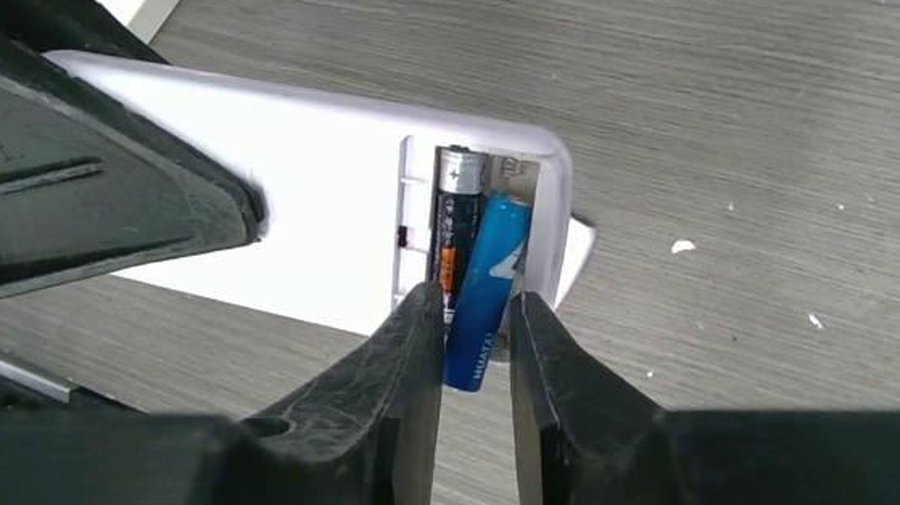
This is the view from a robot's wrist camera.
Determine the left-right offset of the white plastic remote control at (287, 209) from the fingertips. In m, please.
0.041 metres left

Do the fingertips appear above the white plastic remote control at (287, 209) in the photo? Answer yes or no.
No

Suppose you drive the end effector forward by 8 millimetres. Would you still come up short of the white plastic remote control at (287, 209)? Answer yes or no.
Yes

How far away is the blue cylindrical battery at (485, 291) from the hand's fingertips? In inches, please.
0.2 inches

